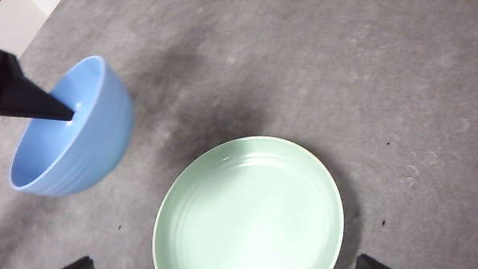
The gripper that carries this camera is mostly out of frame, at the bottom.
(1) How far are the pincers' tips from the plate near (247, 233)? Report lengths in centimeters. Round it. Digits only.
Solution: 25
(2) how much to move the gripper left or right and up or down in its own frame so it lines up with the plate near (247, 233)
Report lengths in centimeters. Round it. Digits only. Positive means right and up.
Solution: [2, -11]
